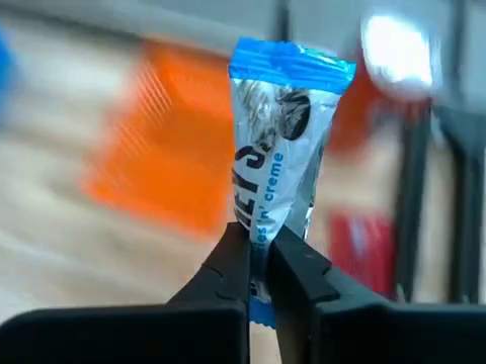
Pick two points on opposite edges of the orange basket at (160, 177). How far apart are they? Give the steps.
Actual size ≈ 15.9 cm
Edges: (150, 217), (203, 53)
Size in the image = √((203 - 150)² + (217 - 53)²) = 172 px
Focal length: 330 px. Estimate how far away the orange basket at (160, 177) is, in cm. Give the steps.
Distance = focal length × actual size / size in the image = 330 × 15.9 / 172 = 30.5 cm
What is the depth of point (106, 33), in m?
0.370
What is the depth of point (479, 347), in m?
0.036
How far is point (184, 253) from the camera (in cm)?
29.9
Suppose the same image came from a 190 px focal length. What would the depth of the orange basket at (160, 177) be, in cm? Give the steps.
Distance = focal length × actual size / size in the image = 190 × 15.9 / 172 = 17.6 cm
